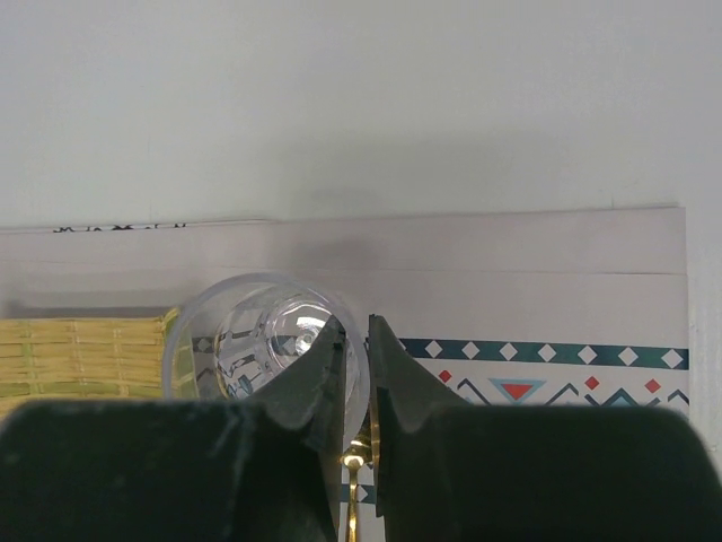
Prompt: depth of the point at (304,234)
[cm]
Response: 23.4 centimetres

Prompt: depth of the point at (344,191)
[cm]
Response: 23.1 centimetres

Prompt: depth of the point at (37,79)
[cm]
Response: 26.0 centimetres

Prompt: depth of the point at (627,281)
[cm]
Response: 21.0 centimetres

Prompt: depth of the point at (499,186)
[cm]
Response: 21.9 centimetres

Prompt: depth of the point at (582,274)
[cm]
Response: 21.3 centimetres

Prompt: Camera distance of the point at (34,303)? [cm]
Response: 25.9 centimetres

